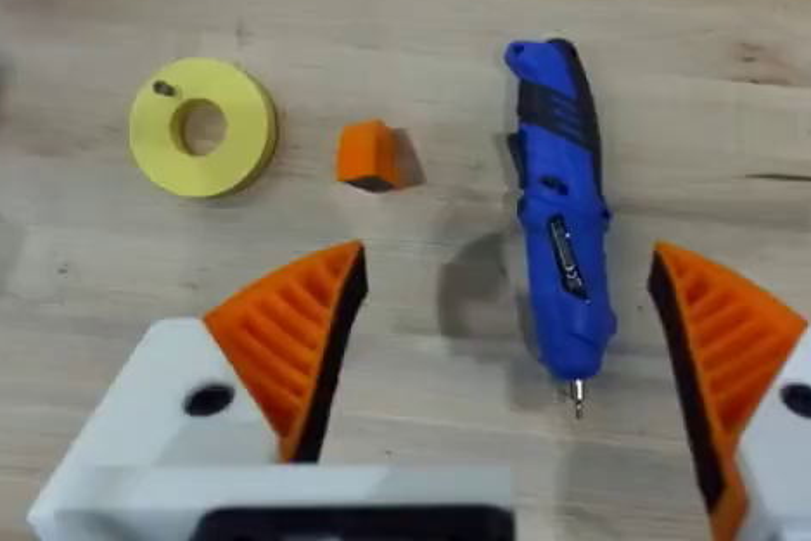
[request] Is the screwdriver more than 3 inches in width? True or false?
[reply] False.
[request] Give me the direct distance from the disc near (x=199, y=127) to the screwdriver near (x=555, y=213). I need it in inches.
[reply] 9.5 inches.
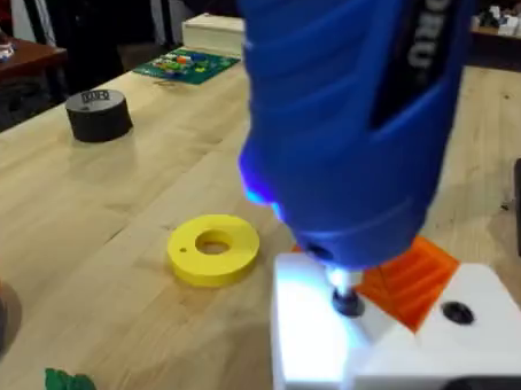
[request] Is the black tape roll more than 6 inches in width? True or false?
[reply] False.
